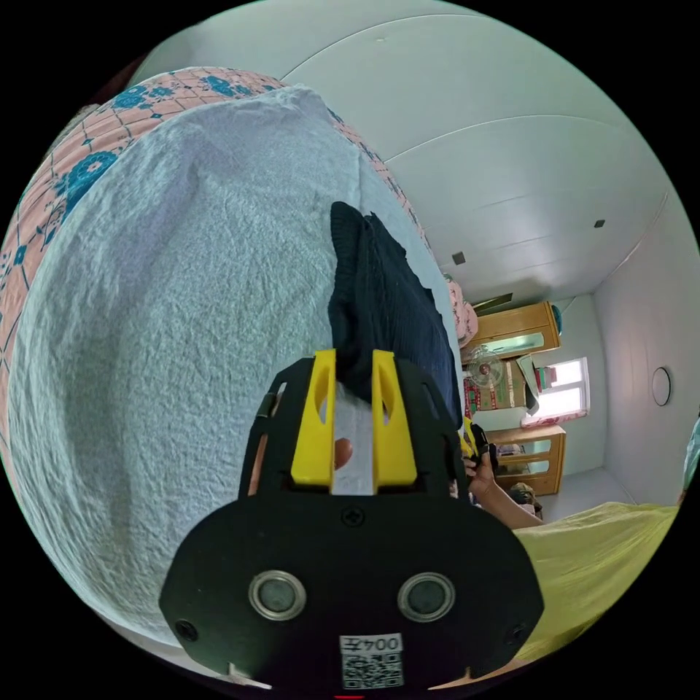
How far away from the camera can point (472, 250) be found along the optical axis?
1.31m

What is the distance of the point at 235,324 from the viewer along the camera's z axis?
126 mm

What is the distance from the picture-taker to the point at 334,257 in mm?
230

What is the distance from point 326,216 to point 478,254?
165.5 centimetres

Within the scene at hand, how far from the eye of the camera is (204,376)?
104 mm

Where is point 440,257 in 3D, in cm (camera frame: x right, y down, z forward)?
(69.2, -77.9, 141.4)

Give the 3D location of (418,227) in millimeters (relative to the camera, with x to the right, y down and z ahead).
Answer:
(312, -611, 832)

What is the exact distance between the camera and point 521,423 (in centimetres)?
249.2

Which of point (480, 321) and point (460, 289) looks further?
point (480, 321)

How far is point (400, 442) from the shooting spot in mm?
72

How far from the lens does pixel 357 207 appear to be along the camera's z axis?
1.025 ft

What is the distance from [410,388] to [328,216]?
25.6 cm

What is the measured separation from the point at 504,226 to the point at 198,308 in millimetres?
1662

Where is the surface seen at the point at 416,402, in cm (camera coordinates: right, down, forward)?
(2.8, 2.0, 8.6)

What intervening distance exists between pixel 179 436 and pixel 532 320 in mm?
3398

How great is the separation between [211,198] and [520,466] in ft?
13.38

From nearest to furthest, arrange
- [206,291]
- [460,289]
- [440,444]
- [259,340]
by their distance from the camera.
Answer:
1. [440,444]
2. [206,291]
3. [259,340]
4. [460,289]

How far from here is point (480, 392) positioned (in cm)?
251.7

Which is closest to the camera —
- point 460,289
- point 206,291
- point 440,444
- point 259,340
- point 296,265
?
point 440,444

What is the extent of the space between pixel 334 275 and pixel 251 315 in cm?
11.9

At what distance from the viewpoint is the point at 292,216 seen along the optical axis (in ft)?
0.60

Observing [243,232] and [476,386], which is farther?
[476,386]

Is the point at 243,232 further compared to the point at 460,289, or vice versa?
the point at 460,289
